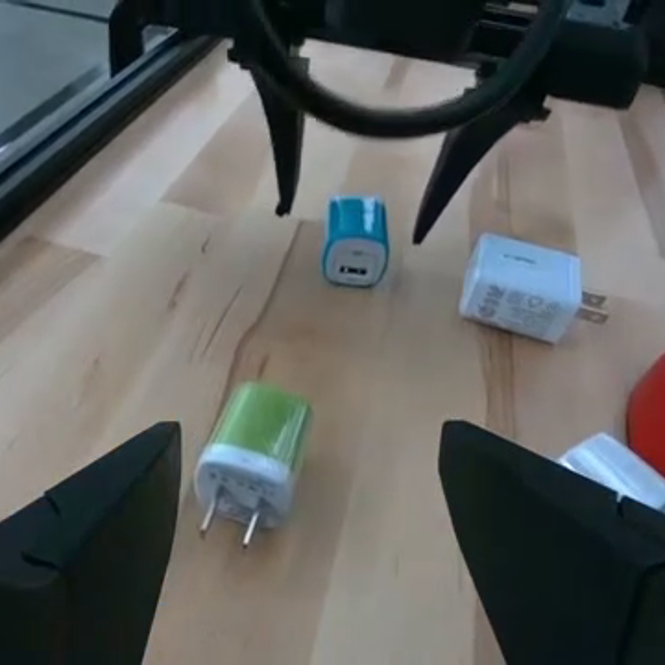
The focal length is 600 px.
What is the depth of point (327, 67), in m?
0.461
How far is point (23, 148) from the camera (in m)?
0.305
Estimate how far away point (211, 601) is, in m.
0.171
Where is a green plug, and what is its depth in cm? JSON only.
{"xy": [257, 449], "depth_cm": 17.4}
